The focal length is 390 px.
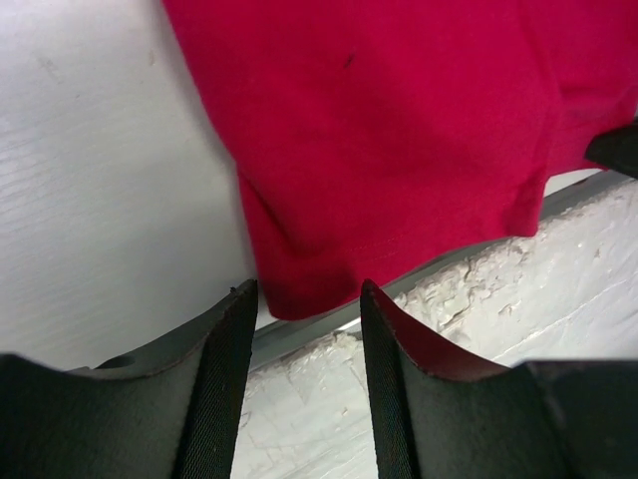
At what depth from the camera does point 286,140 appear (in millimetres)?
119

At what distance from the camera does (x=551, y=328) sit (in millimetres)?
259

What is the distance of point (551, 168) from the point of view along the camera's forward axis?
178mm

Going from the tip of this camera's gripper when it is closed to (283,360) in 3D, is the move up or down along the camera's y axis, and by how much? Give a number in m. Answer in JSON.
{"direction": "down", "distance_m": 0.027}

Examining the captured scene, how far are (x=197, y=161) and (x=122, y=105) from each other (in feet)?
0.082

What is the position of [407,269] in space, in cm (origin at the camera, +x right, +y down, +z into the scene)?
(3.5, 1.2, 16.9)

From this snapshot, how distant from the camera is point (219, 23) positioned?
9.8 centimetres

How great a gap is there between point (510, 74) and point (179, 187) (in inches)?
4.65

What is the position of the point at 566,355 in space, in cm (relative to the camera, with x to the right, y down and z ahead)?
(18.6, 8.7, 29.7)

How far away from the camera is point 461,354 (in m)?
0.085

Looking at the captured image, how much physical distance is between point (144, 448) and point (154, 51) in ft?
0.308

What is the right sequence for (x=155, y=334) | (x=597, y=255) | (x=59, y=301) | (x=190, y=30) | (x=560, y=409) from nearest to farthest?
(x=560, y=409) → (x=190, y=30) → (x=59, y=301) → (x=155, y=334) → (x=597, y=255)

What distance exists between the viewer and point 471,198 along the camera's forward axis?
0.160 meters

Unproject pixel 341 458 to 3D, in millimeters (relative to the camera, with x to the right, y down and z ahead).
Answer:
(10, 129, 230)

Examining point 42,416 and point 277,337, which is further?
point 277,337

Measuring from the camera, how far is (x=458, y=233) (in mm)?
169

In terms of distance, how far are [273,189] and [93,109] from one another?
0.054m

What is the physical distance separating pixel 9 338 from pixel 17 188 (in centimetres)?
5.2

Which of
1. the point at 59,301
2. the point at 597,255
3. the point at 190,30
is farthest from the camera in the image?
the point at 597,255

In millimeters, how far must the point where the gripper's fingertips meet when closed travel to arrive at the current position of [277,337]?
30

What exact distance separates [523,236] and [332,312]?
9.6 cm

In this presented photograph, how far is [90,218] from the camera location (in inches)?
4.51

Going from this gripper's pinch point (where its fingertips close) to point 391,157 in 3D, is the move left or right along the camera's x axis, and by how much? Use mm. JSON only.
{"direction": "right", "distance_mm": 31}

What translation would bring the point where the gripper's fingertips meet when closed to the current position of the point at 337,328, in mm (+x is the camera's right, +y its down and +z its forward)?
(14, 15, 29)

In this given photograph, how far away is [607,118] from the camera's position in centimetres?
17.3

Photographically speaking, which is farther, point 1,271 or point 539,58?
point 539,58
